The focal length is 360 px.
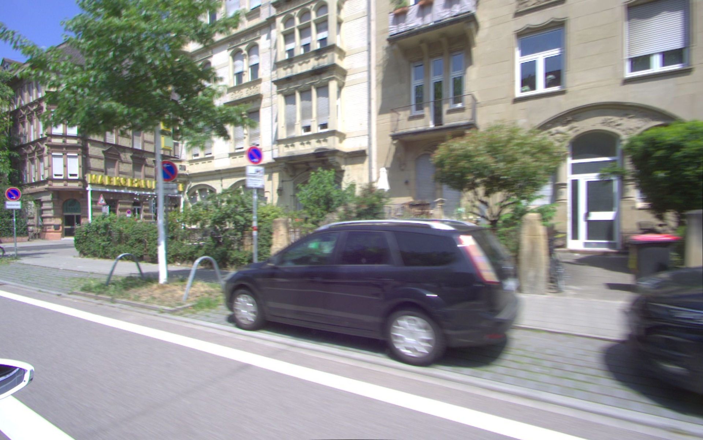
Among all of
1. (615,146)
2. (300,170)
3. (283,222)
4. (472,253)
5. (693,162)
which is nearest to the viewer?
(472,253)

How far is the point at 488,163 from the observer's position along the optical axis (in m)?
7.60

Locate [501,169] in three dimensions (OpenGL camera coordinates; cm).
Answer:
(324, 118, -778)

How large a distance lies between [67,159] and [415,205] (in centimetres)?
3494

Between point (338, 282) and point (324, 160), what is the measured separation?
503 inches

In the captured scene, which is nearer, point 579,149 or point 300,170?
point 579,149

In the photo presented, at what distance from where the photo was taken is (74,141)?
3289 centimetres

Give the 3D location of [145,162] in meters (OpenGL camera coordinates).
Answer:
(-22.76, 6.84, -39.73)

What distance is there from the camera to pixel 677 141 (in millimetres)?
7570

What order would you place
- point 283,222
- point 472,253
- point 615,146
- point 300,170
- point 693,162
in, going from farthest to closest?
point 300,170
point 615,146
point 283,222
point 693,162
point 472,253

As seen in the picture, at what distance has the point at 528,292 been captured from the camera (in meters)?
7.08

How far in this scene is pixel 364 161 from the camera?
1574cm

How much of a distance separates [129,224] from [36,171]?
2989 cm

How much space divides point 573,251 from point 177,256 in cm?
1383

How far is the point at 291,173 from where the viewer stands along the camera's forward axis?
1764 centimetres

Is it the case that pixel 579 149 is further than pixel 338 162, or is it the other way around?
pixel 338 162

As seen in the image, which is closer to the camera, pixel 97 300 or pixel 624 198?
pixel 97 300

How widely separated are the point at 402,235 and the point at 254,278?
90.4 inches

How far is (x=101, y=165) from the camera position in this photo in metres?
35.2

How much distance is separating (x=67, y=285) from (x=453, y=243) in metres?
10.4

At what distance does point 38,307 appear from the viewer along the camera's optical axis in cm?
694

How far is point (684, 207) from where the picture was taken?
7.75 metres

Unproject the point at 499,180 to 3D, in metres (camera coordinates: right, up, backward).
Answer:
(3.90, 1.16, -9.50)
